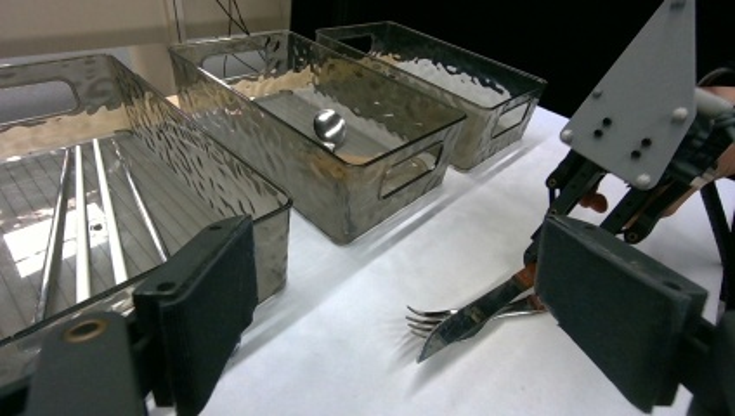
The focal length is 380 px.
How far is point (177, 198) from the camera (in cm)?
30.8
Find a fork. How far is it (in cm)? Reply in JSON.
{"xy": [427, 319], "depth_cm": 25.6}
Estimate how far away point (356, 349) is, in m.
0.23
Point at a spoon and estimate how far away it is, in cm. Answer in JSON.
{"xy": [330, 127], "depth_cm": 39.8}
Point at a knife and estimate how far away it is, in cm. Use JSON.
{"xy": [458, 328], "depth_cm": 23.7}
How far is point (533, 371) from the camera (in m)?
0.24
